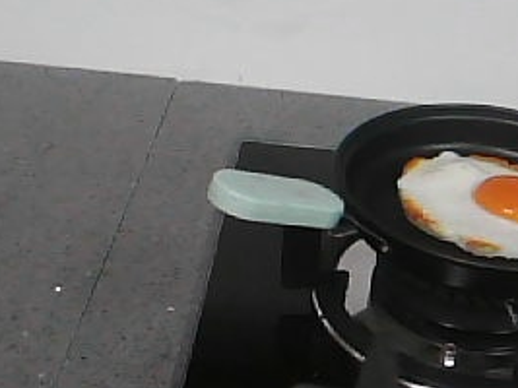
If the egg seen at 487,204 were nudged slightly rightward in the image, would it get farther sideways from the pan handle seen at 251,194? Yes
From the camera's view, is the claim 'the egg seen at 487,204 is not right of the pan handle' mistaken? Yes
